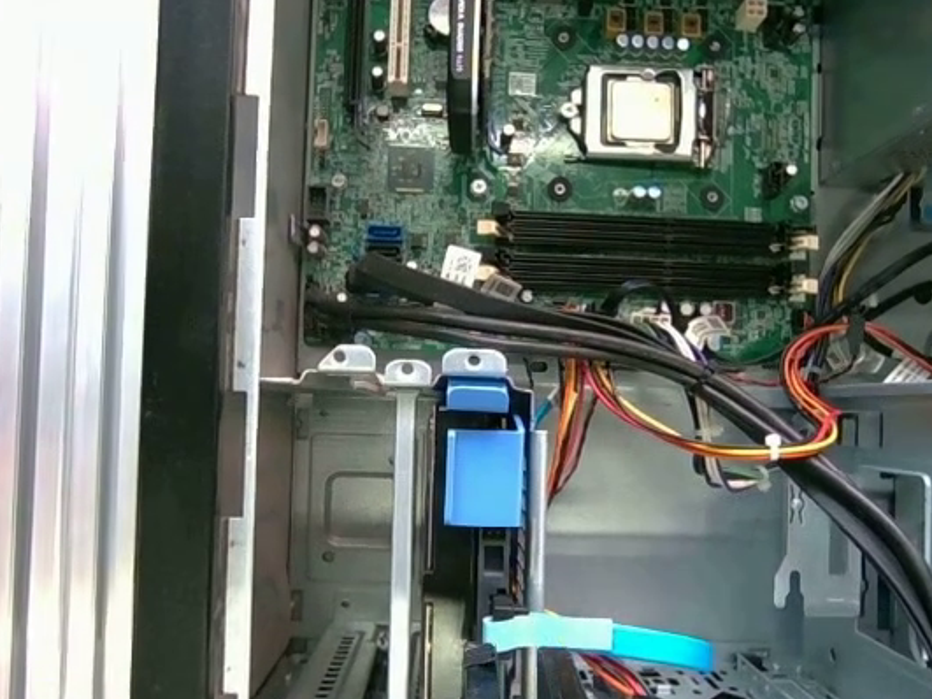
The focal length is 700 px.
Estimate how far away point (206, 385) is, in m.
0.168
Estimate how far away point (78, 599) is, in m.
0.336
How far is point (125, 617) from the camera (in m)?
0.336
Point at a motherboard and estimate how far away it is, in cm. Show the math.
Location: (557, 136)
Opposite edges: (310, 159), (812, 162)
Apparent size = sqrt((812 - 310)^2 + (162 - 159)^2) = 502 px
True size ≈ 24.6 cm
Distance = focal length * true size / apparent size = 700 * 24.6 / 502 = 34.3 cm
